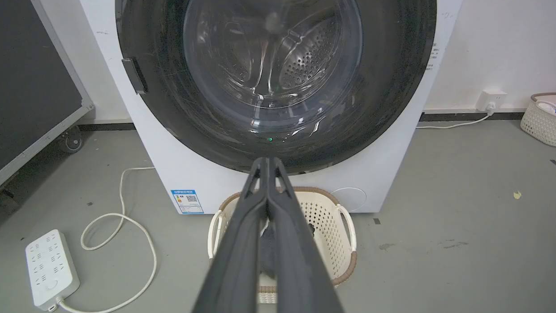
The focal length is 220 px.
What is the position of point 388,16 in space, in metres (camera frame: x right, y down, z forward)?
(0.164, -0.208, 0.315)

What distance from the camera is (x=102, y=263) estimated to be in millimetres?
588

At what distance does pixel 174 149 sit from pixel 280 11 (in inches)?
14.46

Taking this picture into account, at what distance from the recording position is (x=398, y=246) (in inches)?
23.76

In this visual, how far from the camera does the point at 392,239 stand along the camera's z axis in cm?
62.0

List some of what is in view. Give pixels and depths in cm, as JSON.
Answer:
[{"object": "white power strip", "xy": [51, 267], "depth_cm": 55.3}]

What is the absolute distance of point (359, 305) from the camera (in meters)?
0.50

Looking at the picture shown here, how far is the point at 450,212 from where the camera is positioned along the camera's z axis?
67.6 cm

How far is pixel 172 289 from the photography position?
533 mm

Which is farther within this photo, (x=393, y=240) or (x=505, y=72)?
(x=505, y=72)

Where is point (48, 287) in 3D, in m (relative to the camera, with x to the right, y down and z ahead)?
(-0.583, 0.333, 0.511)

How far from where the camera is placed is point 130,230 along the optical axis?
0.66 meters

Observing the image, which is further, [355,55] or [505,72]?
[505,72]

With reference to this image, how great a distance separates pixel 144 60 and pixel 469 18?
1.09 metres

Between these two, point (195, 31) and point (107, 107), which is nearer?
point (195, 31)

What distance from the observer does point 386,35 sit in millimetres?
330

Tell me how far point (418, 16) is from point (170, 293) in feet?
2.43

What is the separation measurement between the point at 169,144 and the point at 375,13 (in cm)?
47.1
